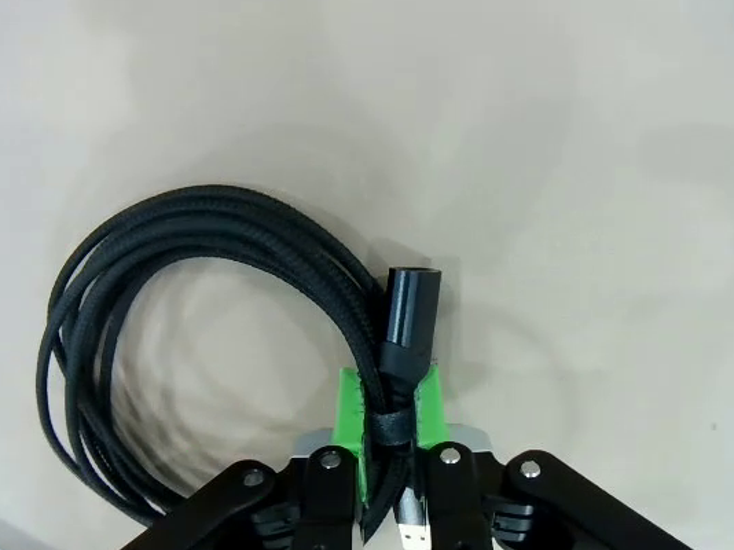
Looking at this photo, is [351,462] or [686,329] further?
[686,329]

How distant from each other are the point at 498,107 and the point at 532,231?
37mm

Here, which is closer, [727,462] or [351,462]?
[351,462]

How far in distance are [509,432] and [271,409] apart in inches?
3.18

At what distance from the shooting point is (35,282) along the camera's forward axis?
0.505 feet

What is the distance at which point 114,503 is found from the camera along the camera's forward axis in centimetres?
15.4

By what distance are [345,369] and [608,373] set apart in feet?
0.288

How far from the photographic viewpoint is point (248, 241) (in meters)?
0.134

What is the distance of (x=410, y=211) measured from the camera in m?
0.141

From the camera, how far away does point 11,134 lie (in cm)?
13.9

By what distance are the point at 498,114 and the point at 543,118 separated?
0.044ft

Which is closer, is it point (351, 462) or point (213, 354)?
point (351, 462)

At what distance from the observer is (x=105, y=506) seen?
182mm

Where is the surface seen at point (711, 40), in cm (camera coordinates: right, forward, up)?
(10.9, 11.9, 7.5)

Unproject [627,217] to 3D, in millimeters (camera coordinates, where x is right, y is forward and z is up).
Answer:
(80, 138, 17)

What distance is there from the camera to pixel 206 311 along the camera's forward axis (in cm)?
15.3

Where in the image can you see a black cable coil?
(252, 230)

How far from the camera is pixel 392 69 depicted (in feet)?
0.425
